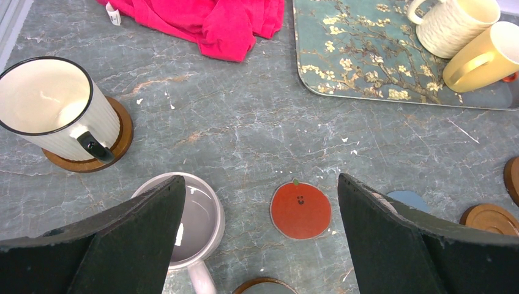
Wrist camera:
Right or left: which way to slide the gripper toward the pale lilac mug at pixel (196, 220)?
left

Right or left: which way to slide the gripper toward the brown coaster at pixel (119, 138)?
left

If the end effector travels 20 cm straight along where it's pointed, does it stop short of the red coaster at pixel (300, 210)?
No

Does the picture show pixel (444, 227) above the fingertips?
No

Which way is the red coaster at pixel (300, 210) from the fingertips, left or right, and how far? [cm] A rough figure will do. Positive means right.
5

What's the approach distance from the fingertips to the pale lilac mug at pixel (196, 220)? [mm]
62

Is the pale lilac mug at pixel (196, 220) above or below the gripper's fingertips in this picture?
Below

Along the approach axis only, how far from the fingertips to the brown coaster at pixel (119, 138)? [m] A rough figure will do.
0.15

